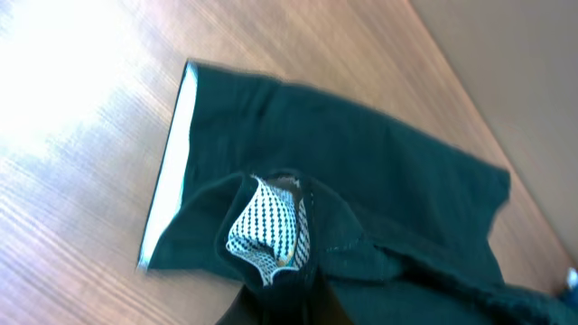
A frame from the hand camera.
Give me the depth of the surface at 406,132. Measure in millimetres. 385 millimetres, roughly.
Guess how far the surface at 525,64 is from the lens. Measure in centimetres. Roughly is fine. Roughly 40 centimetres from the viewpoint.
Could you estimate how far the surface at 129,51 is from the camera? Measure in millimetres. That's 254 millimetres.
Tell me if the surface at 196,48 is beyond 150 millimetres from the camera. yes
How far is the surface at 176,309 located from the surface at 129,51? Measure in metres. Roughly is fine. Approximately 0.23 metres.
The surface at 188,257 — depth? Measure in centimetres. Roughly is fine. I'd say 26 centimetres.
